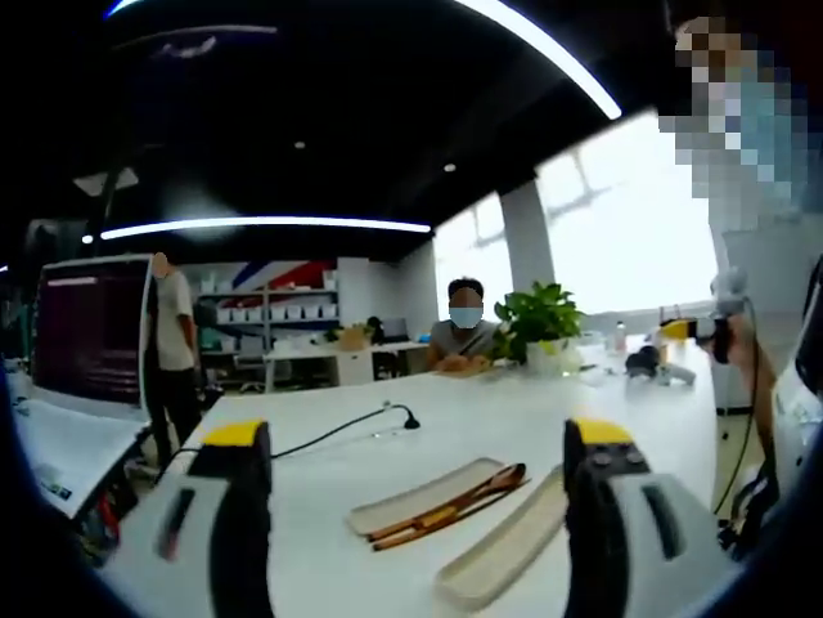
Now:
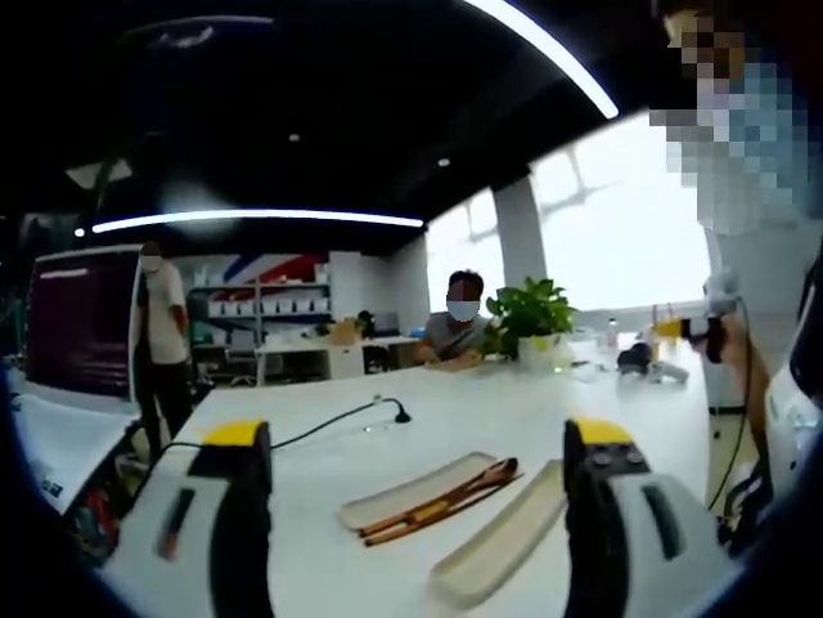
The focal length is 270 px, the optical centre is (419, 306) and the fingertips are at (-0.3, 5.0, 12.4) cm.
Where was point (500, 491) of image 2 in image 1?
[508, 496]
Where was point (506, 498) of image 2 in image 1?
[513, 504]
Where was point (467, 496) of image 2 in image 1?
[475, 501]
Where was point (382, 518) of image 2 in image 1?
[390, 523]
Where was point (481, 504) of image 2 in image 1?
[488, 509]
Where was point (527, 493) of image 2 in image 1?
[534, 499]
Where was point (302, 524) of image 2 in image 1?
[311, 529]
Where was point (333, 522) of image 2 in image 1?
[343, 527]
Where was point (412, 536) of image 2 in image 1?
[420, 540]
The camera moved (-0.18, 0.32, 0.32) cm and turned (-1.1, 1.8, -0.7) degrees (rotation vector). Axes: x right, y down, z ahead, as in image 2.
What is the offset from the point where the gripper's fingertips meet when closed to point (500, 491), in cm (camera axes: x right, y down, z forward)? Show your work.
Same point in image 1: (508, 496)
Lens distortion: too large to triangulate
Estimated depth ~ 27.9 cm
Right of the camera ~ 10.5 cm
Down from the camera ~ 24.0 cm
Offset = (right, down, depth) - fingertips = (10.5, 24.0, 27.9) - (-0.3, 5.0, 12.4) = (10.8, 19.0, 15.5) cm
If I closed now, would that point be between the fingertips? no
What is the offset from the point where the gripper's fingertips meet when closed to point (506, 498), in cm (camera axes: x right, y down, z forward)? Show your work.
Same point in image 1: (513, 504)
Lens distortion: too large to triangulate
Estimated depth ~ 26.0 cm
Right of the camera ~ 10.7 cm
Down from the camera ~ 23.9 cm
Offset = (right, down, depth) - fingertips = (10.7, 23.9, 26.0) - (-0.3, 5.0, 12.4) = (11.0, 18.9, 13.6) cm
If I closed now, would that point be between the fingertips? no
